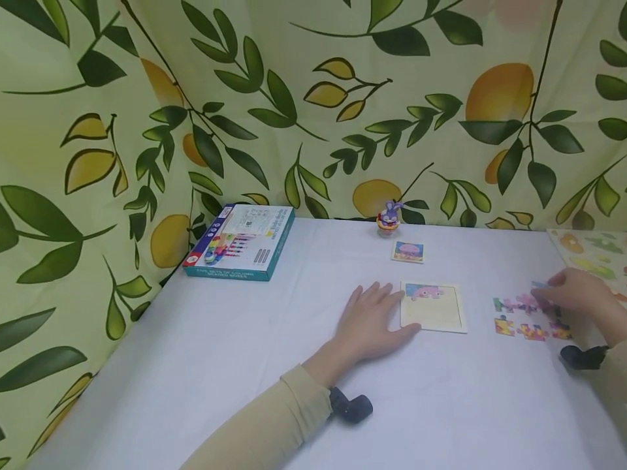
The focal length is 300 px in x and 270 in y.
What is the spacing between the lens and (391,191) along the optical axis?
642mm

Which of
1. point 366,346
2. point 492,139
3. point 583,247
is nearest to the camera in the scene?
point 366,346

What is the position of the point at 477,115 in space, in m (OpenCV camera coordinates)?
(0.277, -0.226, 0.483)

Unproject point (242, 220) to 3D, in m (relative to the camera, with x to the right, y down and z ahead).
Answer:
(-0.159, -0.038, 0.712)

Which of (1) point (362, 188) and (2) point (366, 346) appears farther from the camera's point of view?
(1) point (362, 188)

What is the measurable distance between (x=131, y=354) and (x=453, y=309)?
1.748 ft

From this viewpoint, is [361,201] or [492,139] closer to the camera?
[492,139]

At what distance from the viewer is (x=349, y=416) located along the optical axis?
38.8 cm

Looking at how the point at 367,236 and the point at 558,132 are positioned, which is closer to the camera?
the point at 558,132

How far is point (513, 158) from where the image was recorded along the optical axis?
0.531 metres

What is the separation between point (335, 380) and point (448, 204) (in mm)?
458

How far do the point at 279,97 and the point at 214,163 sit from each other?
233 millimetres

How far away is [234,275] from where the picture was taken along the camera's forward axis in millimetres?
612

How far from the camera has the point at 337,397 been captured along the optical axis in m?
0.388

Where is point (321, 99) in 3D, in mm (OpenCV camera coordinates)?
(16, -262, 531)

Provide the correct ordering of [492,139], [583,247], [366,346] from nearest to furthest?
[366,346]
[492,139]
[583,247]

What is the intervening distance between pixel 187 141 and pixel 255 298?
0.394 m

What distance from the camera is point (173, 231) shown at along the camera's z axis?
61.7 cm

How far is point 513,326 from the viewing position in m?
0.469

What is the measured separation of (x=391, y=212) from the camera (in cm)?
62.6

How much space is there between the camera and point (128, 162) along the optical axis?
46.1cm

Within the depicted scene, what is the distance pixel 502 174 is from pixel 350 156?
0.995 feet

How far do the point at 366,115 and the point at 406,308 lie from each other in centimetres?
38.6
